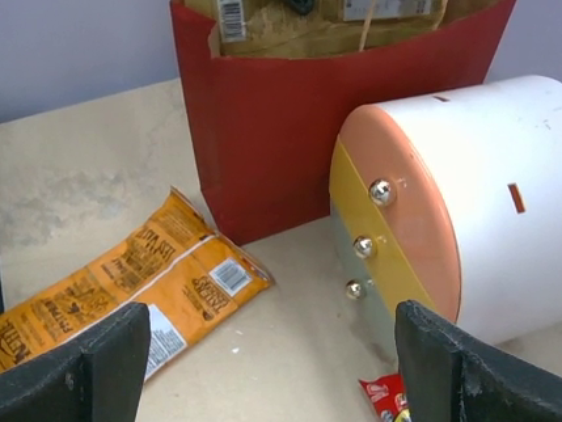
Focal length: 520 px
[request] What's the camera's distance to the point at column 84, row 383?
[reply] Roughly 10 centimeters from the viewpoint.
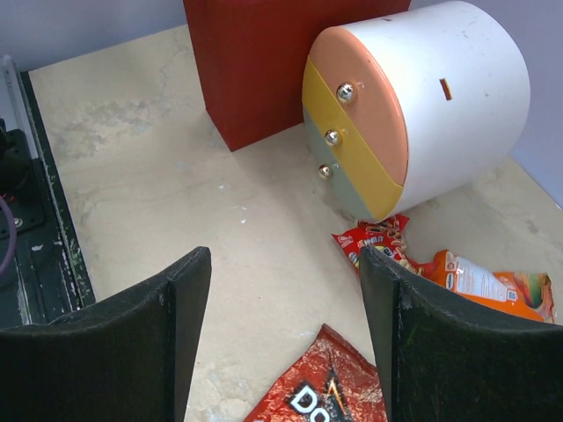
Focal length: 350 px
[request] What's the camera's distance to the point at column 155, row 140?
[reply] Roughly 59 centimeters from the viewpoint.
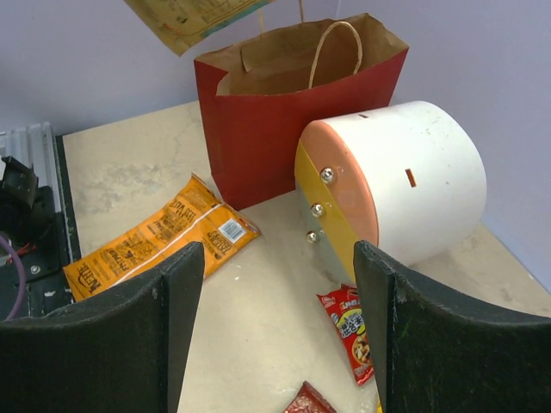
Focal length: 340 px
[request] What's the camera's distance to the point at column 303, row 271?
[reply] Roughly 58 centimeters from the viewpoint.
